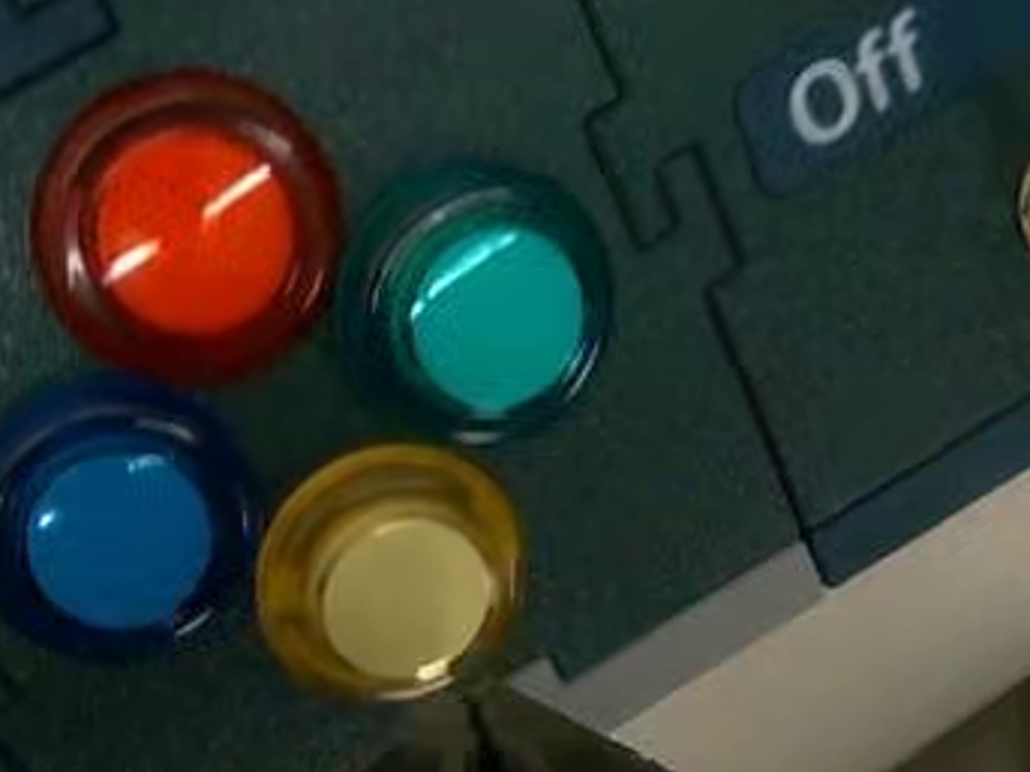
The straight-line distance between the blue button @ (118, 521) and the yellow button @ (391, 578) is 3.2 centimeters.
The straight-line distance between the red button @ (187, 229) and the teal button @ (478, 304) is 3.3 centimeters.
A gripper closing on the red button @ (187, 229) needs an opening of about 3.2 centimeters.
